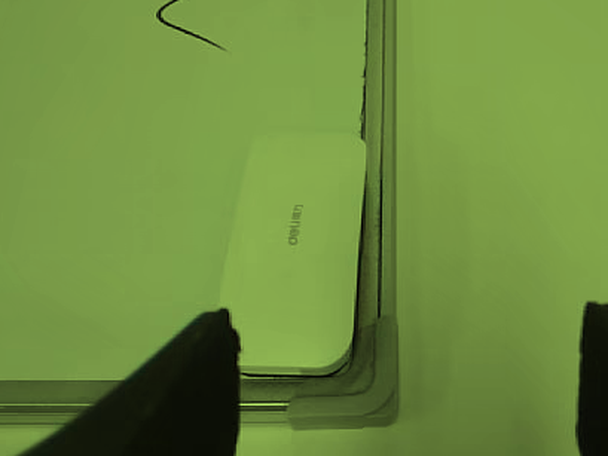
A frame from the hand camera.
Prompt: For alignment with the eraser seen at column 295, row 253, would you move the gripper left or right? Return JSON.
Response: {"value": "left"}

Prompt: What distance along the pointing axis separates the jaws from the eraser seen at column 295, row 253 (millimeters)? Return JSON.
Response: {"value_mm": 212}

